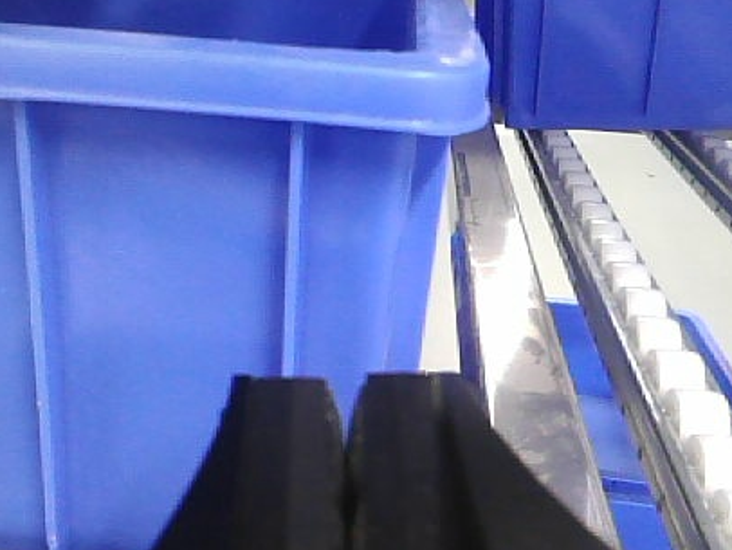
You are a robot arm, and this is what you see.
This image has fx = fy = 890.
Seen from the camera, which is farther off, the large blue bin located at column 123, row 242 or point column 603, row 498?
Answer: Point column 603, row 498
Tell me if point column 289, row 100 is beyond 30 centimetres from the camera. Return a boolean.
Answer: False
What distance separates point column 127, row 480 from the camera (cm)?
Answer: Roughly 27.6 centimetres
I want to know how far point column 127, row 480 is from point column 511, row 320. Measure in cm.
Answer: Roughly 20.0 centimetres
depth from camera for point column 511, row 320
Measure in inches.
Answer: Roughly 16.3 inches
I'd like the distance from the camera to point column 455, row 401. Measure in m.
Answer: Roughly 0.106 metres
